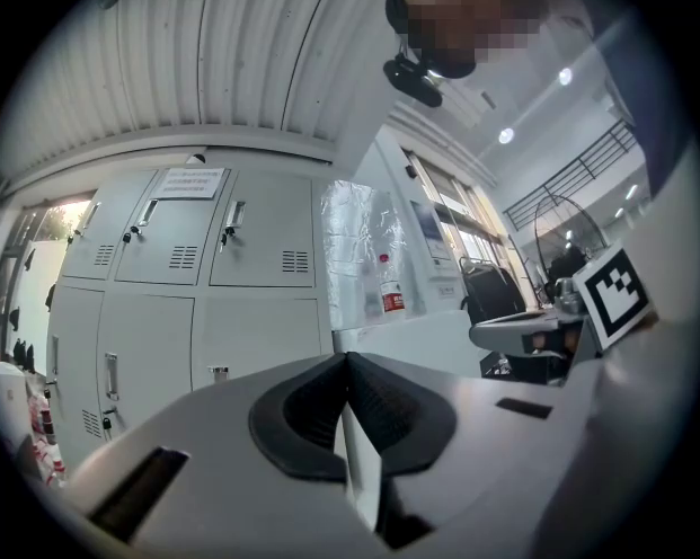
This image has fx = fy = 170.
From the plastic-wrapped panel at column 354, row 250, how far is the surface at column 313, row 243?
roughly 19.3 cm
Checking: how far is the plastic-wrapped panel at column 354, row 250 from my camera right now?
roughly 62.5 cm
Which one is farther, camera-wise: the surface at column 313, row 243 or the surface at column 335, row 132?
the surface at column 335, row 132
